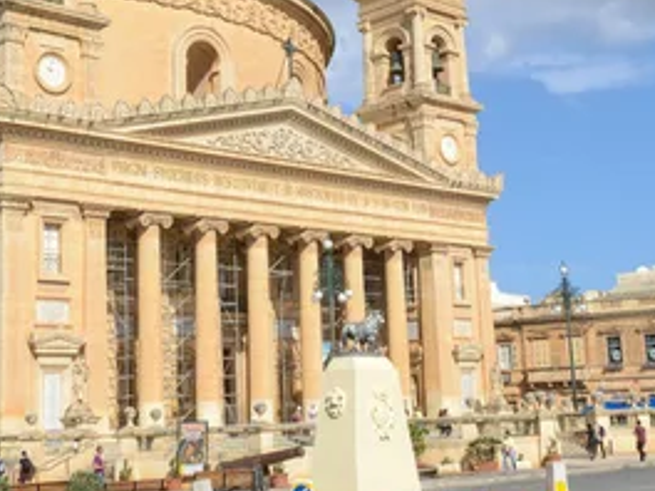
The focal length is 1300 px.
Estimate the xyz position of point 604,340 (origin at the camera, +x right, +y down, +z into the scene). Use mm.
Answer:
(16519, 5671, 78552)

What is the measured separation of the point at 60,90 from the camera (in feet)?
134

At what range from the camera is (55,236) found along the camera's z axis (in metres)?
39.5

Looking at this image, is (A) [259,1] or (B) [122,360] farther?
(A) [259,1]

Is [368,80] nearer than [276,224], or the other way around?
[276,224]

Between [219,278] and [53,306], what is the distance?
905 centimetres

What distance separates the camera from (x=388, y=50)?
57.7 meters

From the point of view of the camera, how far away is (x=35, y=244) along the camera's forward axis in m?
38.7

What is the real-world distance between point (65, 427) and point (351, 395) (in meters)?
19.5

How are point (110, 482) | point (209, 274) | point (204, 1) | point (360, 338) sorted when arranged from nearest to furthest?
point (360, 338) < point (110, 482) < point (209, 274) < point (204, 1)

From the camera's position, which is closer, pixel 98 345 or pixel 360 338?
pixel 360 338

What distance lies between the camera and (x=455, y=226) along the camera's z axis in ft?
175

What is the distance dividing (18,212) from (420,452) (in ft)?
52.7

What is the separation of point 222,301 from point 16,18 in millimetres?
13081

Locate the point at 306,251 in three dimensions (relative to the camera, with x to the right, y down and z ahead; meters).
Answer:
(-0.77, 0.22, 47.37)

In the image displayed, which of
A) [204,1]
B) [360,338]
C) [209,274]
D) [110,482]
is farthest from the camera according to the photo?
[204,1]

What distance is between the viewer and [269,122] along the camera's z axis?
45.9 meters

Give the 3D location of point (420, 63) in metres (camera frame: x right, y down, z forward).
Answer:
(4.00, -7.85, 55.64)

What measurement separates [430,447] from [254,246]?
9391mm

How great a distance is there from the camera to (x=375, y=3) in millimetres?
57615

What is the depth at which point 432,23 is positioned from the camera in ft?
186

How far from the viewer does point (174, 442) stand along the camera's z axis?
39736mm

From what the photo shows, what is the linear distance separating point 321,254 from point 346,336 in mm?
26346
